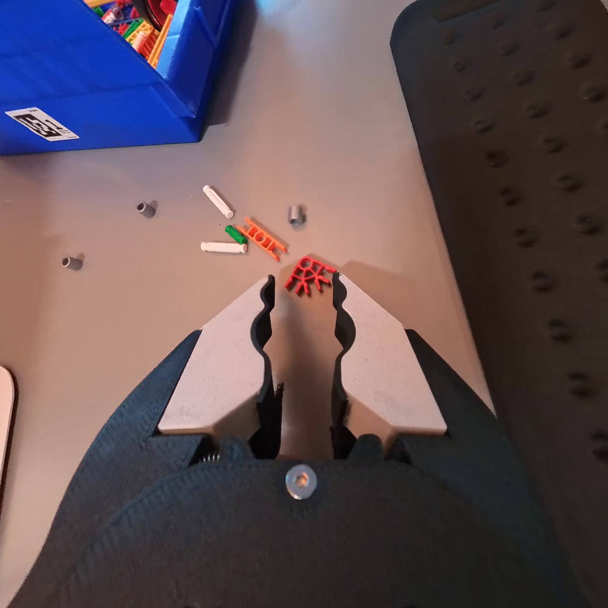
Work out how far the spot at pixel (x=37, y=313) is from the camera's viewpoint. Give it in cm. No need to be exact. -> It's 21cm away.
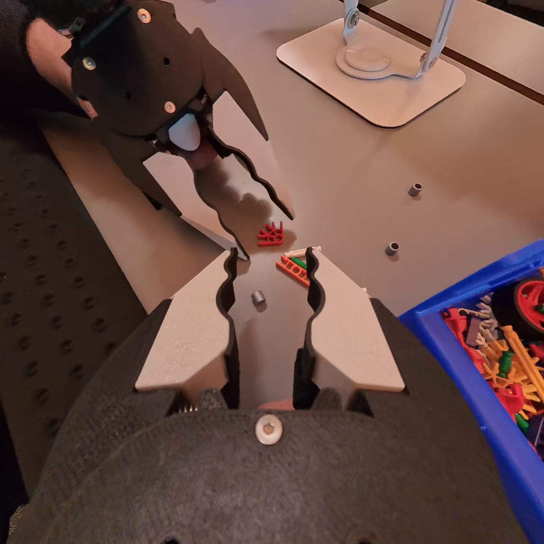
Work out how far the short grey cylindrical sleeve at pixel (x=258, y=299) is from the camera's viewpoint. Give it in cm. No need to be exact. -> It's 18cm away.
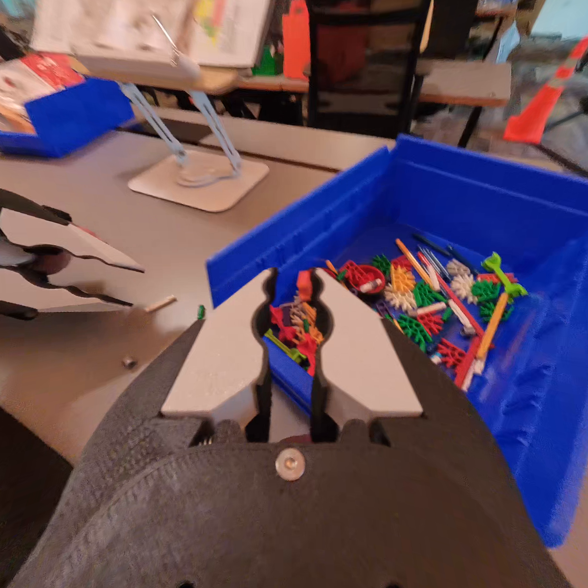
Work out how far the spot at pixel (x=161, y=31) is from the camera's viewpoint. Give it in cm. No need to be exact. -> It's 29cm away.
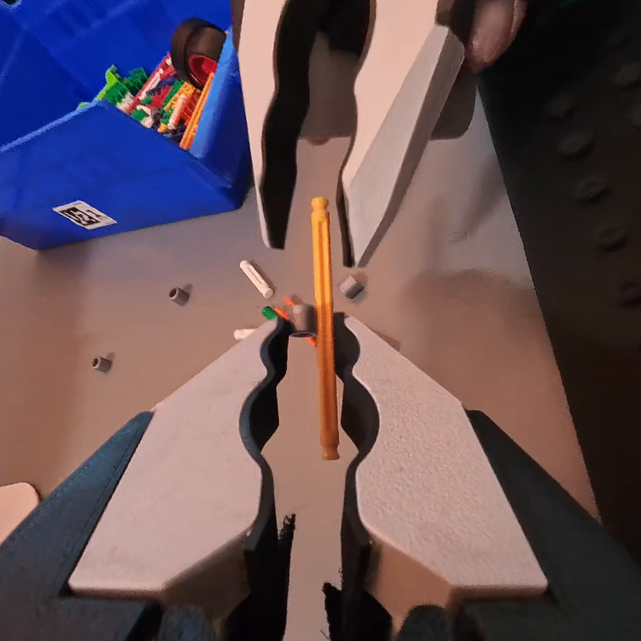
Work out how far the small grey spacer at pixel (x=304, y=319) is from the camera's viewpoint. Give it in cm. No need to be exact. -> It's 15cm away.
